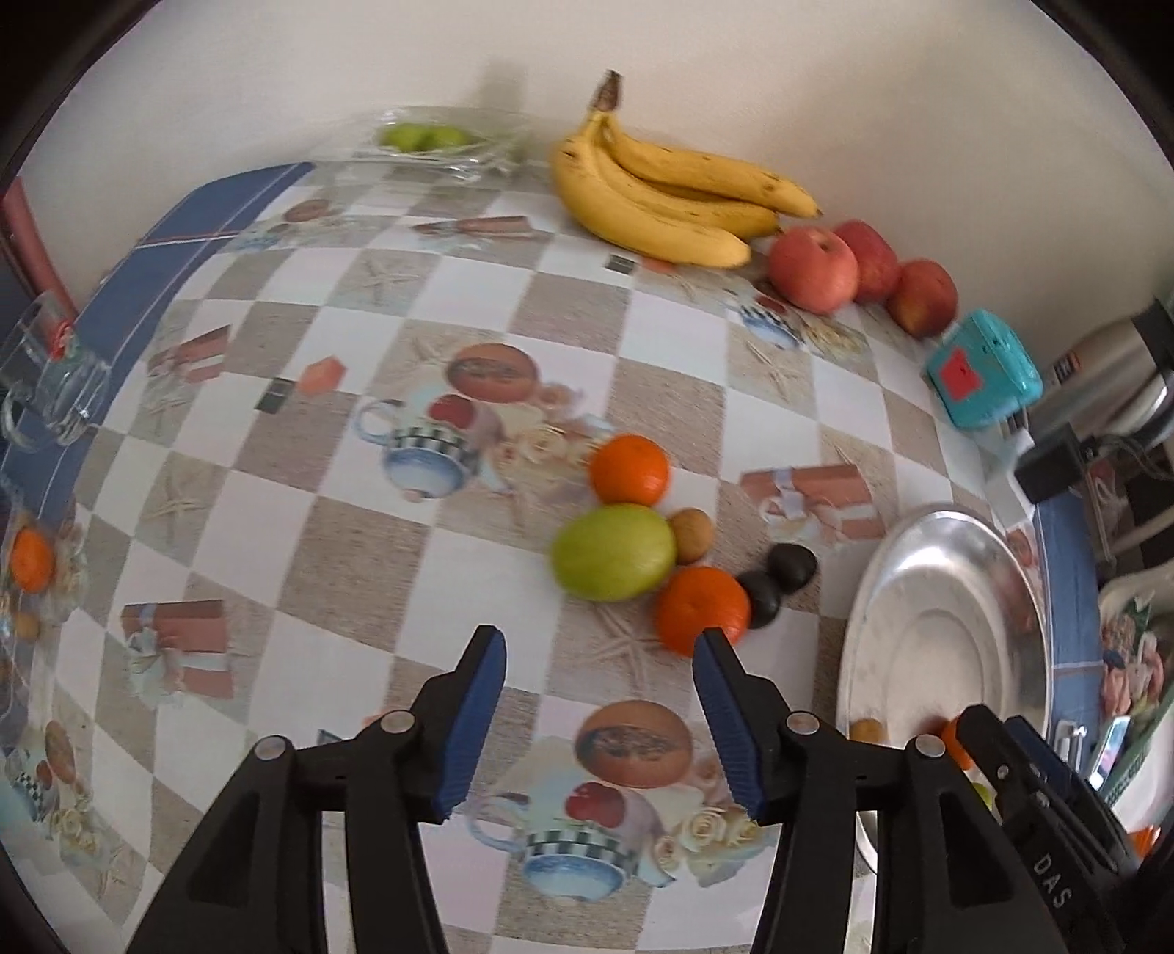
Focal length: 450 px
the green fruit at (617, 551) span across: 4.9 cm
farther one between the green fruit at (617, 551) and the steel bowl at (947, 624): the steel bowl
